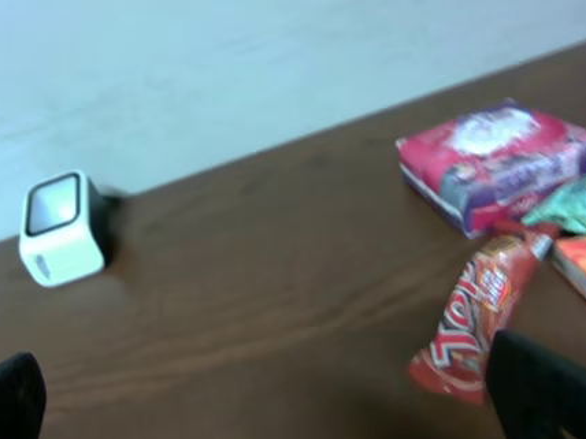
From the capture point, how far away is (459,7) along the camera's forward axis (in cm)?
56.8

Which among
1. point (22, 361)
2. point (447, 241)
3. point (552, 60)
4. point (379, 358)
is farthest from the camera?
point (552, 60)

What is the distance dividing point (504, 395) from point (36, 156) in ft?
2.053

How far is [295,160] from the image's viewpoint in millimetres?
592

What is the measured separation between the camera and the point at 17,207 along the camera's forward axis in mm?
602

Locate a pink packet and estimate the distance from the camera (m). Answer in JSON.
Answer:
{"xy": [499, 160], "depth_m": 0.395}

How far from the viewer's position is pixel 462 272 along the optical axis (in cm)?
38.2

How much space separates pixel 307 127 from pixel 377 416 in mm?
411

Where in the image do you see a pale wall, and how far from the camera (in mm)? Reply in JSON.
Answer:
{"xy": [227, 59], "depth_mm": 546}

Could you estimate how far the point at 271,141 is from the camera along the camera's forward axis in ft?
2.035

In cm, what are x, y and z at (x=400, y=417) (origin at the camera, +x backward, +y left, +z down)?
(-29.8, -7.0, 13.1)

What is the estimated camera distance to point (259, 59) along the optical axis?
554mm

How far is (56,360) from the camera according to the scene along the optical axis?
0.410 meters

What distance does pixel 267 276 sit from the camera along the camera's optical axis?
0.433m

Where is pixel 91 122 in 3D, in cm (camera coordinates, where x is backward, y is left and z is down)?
(-55.5, 26.3, -12.7)

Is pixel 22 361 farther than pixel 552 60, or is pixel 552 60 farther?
pixel 552 60

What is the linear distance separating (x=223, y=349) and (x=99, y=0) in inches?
16.00

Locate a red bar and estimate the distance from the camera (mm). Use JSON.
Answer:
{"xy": [479, 316], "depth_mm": 326}

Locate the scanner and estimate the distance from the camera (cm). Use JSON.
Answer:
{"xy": [63, 229], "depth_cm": 47.0}

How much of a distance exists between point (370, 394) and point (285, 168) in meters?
0.334

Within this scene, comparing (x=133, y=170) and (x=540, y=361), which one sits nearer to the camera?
(x=540, y=361)
